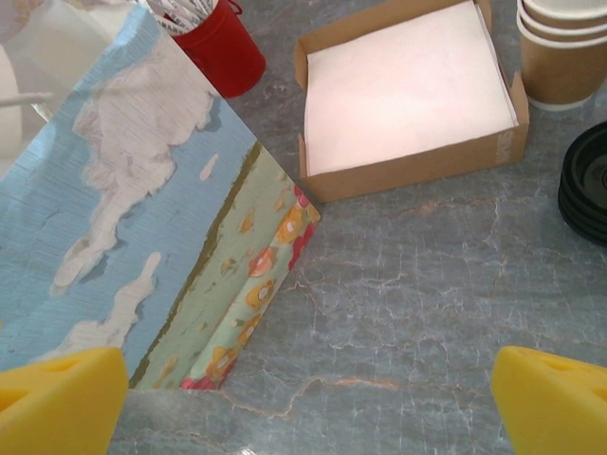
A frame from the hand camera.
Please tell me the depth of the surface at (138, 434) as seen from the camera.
around 38.7cm
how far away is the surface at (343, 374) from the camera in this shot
around 33.2cm
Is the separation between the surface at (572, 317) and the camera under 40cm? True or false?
true
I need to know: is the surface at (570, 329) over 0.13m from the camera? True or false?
true
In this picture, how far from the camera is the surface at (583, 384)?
around 7.0cm
